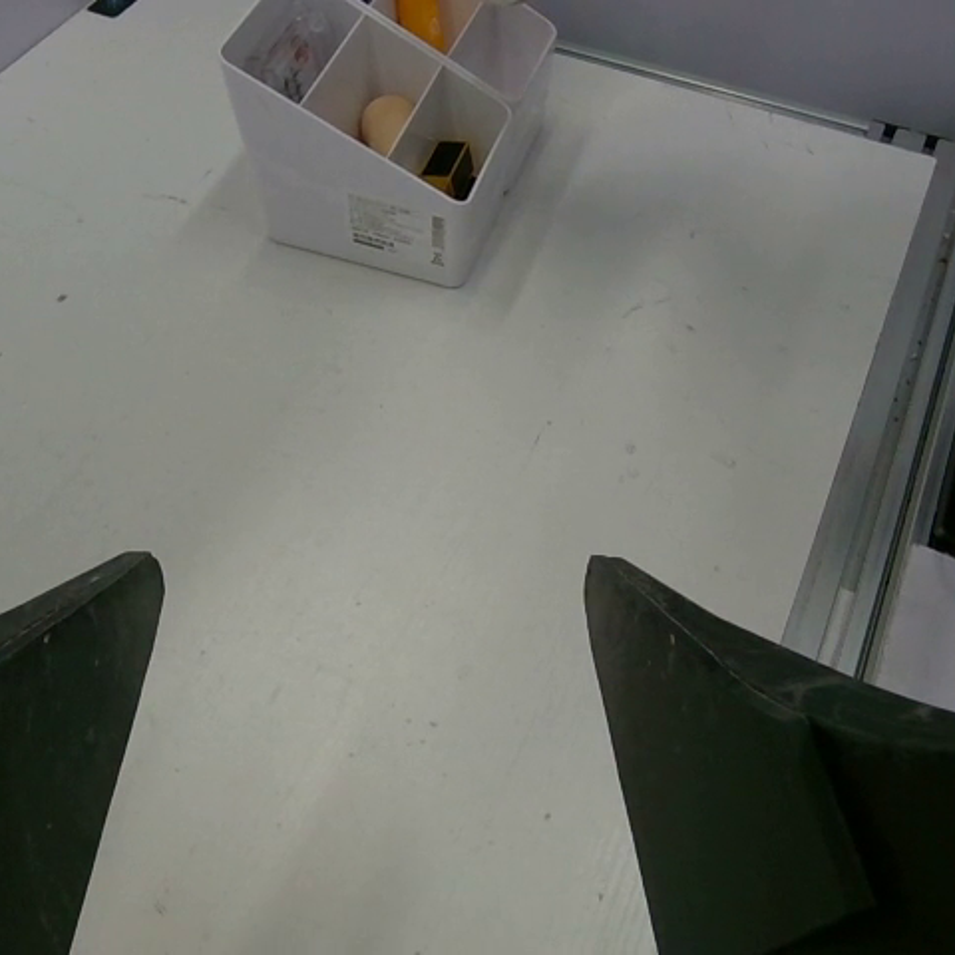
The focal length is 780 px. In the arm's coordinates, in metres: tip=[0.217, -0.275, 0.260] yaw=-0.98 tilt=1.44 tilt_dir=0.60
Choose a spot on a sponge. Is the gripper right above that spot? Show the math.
Sponge: pixel (388, 118)
Spot straight below the gripper: (405, 802)
Offset right in the image ≈ -0.010 m
Offset up in the image ≈ 0.392 m
Image right, in the arm's axes = (cos(yaw), sin(yaw)) = (cos(-0.98), sin(-0.98)) = (0.557, -0.830)
Image up, in the arm's axes = (-sin(yaw), cos(yaw)) = (0.830, 0.557)
Move = offset right × image right + offset up × image up = -0.010 × (0.557, -0.830) + 0.392 × (0.830, 0.557) = (0.320, 0.227) m
Goal = tip + move = (0.217, -0.275) + (0.320, 0.227) = (0.537, -0.048) m
Length of the move = √(0.320² + 0.227²) = 0.392 m
Lined up (within 0.02 m)? 0.392 ≥ 0.02, so no
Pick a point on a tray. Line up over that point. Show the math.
Tray: pixel (375, 209)
Spot straight below the gripper: (405, 802)
Offset right in the image ≈ -0.018 m
Offset up in the image ≈ 0.325 m
Image right, in the arm's axes = (cos(yaw), sin(yaw)) = (cos(-0.98), sin(-0.98)) = (0.557, -0.830)
Image up, in the arm's axes = (-sin(yaw), cos(yaw)) = (0.830, 0.557)
Move = offset right × image right + offset up × image up = -0.018 × (0.557, -0.830) + 0.325 × (0.830, 0.557) = (0.260, 0.196) m
Goal = tip + move = (0.217, -0.275) + (0.260, 0.196) = (0.477, -0.079) m
Length of the move = √(0.260² + 0.196²) = 0.326 m
Lined up before moving (within 0.02 m)? 0.326 ≥ 0.02, so no
